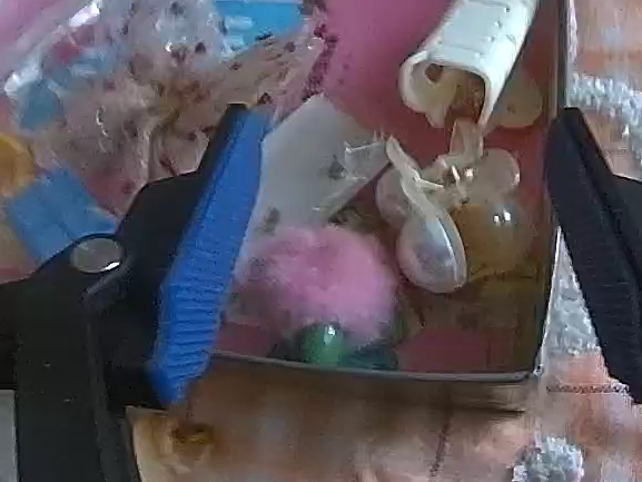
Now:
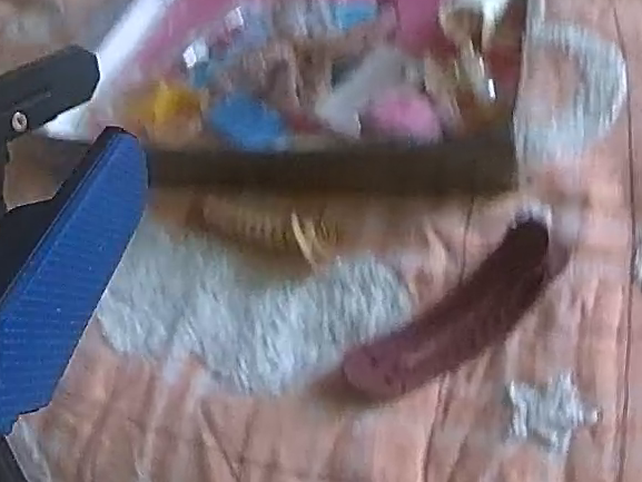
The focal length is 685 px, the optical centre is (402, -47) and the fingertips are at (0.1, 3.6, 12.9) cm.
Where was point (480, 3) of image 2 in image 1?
[480, 58]
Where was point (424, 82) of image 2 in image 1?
[374, 189]
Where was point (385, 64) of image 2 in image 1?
[307, 134]
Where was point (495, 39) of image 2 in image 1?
[504, 102]
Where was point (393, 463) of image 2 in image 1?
out of view
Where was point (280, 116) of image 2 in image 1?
[117, 224]
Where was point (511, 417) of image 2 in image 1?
out of view
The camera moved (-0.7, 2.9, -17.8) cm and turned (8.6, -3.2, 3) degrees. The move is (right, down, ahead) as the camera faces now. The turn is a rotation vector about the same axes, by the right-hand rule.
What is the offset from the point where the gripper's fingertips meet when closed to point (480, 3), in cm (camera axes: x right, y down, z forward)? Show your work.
Same point in image 1: (480, 58)
Lens distortion: small
Corrected for the turn = (480, 58) rotated by (-8.6, 3.2, -3) degrees = (531, 162)
Parallax in y = 162 - 3 = 159 px
Pixels from centre = 162 - (-47) = 209 px
Depth = (focal length · move down - pixels from centre · move ahead) / parallax = (685 · 2.9 - 209 · (-17.8)) / 159 = (1986.5 - (-3720.2)) / 159 = 5706.7 / 159 = 35.9 cm
Right of the camera = (x - centre x) · depth / focal length = (480 - 402) · 35.9 / 685 = 4.1 cm
Down from the camera = (y - centre y) · depth / focal length = (3 - (-47)) · 35.9 / 685 = 2.6 cm
Offset = (right, down, depth) - fingertips = (4.1, 2.6, 35.9) - (0.1, 3.6, 12.9) = (4.0, -1.0, 23.0) cm
Between the fingers? no
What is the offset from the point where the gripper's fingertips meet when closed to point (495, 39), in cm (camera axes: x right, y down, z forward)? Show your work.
Same point in image 1: (504, 102)
Lens distortion: small
Corrected for the turn = (504, 102) rotated by (-8.6, 3.2, -3) degrees = (560, 209)
Parallax in y = 209 - 39 = 170 px
Pixels from centre = 209 - (-47) = 256 px
Depth = (focal length · move down - pixels from centre · move ahead) / parallax = (685 · 2.9 - 256 · (-17.8)) / 170 = (1986.5 - (-4556.8)) / 170 = 6543.3 / 170 = 38.5 cm
Right of the camera = (x - centre x) · depth / focal length = (495 - 402) · 38.5 / 685 = 5.2 cm
Down from the camera = (y - centre y) · depth / focal length = (39 - (-47)) · 38.5 / 685 = 4.8 cm
Offset = (right, down, depth) - fingertips = (5.2, 4.8, 38.5) - (0.1, 3.6, 12.9) = (5.1, 1.2, 25.6) cm
Between the fingers? no
